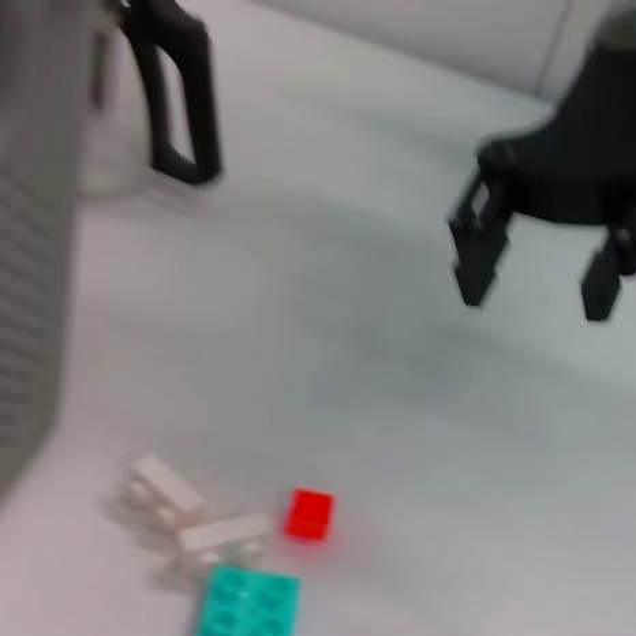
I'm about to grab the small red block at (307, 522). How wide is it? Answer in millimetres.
16 mm
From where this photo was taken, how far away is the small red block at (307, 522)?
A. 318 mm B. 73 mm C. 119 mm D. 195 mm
A
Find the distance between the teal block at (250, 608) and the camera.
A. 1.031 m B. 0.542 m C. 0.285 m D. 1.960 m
C
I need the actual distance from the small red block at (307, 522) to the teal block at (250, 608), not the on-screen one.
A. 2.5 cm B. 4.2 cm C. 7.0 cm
B
